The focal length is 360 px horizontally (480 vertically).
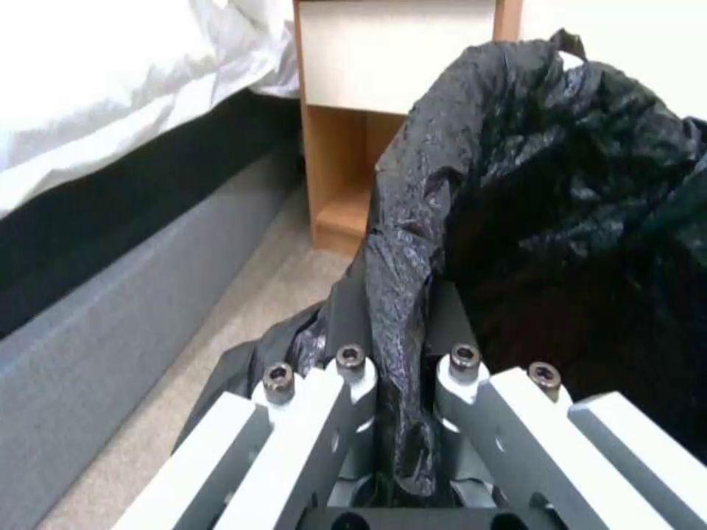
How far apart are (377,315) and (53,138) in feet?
1.568

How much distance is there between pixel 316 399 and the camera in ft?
0.260

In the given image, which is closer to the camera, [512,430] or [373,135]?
[512,430]

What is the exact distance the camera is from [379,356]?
0.307 ft

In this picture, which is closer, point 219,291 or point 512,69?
point 512,69

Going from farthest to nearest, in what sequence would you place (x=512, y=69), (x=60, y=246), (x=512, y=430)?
(x=60, y=246) → (x=512, y=69) → (x=512, y=430)

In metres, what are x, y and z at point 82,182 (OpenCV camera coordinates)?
(-0.359, -0.084, 0.468)

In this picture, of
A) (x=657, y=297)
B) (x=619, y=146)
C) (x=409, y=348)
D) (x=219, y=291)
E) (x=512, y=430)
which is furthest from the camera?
(x=219, y=291)

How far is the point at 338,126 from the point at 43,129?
61.1cm

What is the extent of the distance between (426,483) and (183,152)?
637 millimetres

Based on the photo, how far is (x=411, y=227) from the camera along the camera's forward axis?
0.104m

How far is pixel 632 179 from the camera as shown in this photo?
0.167m

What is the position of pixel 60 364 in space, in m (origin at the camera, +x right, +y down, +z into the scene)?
(-0.399, 0.097, 0.482)

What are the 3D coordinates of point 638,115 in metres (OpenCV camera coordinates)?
(0.122, -0.050, 0.156)

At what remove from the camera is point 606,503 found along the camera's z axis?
0.184ft

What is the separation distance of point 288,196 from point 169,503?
1.078 m

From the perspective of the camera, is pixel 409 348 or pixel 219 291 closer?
pixel 409 348

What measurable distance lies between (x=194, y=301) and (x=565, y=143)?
0.687m

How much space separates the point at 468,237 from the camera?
0.165 meters

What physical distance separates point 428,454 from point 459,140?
7.2 cm

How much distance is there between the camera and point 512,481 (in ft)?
0.246

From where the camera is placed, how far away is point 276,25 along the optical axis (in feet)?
2.082

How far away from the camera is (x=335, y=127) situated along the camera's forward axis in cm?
88.7
